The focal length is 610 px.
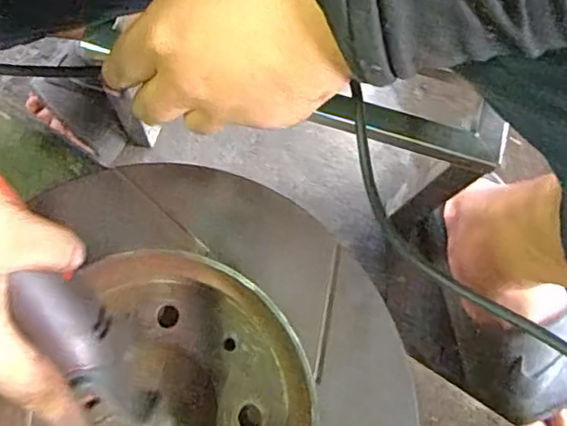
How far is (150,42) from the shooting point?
0.758 feet

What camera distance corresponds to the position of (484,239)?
0.518m

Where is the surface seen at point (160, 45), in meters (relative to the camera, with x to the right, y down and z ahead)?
(-0.049, -0.066, 0.228)

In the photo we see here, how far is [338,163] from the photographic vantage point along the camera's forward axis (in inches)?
24.78

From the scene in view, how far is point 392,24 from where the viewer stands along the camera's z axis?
0.670ft

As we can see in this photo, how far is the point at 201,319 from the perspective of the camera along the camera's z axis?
357mm

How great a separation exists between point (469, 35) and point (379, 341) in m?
0.174

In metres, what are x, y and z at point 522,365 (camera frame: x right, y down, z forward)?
(0.188, 0.117, 0.532)

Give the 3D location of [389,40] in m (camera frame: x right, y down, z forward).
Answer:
(0.036, -0.061, 0.208)

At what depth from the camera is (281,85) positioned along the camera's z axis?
237mm

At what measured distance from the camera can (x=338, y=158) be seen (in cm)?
63.0

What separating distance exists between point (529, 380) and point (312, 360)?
289 mm

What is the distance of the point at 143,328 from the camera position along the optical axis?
1.154 ft

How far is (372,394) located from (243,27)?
0.648 feet

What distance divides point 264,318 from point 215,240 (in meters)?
0.051

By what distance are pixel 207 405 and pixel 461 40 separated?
240 millimetres

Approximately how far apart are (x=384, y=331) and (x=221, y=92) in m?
0.158

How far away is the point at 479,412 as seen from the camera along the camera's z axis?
0.381 meters
